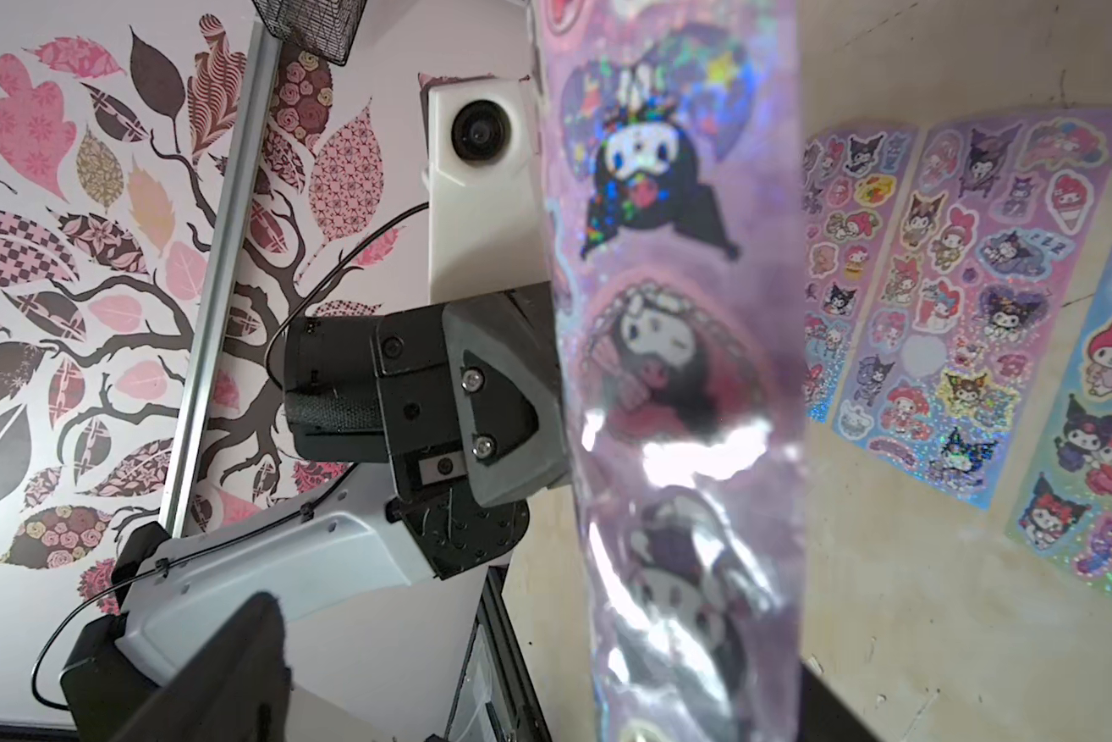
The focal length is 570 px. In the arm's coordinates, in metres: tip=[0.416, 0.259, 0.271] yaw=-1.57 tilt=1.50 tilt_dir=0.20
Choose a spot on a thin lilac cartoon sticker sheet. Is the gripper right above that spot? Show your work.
Thin lilac cartoon sticker sheet: pixel (1006, 175)
Spot straight below the gripper: right of the picture
Gap right in the picture ≈ 0.061 m (measured parallel to the ground, though from here the point appears left of the landing spot)
Gap up in the picture ≈ 0.204 m
Picture right, in the arm's axes = (cos(yaw), sin(yaw)) = (cos(-1.57), sin(-1.57)) = (0.001, -1.000)
Picture up, in the arm's axes = (-sin(yaw), cos(yaw)) = (1.000, 0.001)
Move = gap right · picture right + gap up · picture up = 0.061 · (0.001, -1.000) + 0.204 · (1.000, 0.001) = (0.204, -0.061) m
Target = tip + move = (0.416, 0.259) + (0.204, -0.061) = (0.620, 0.198) m
Distance to move = √(0.204² + (-0.061)²) = 0.213 m
Lined up (within 0.02 m)? 0.213 ≥ 0.02, so no
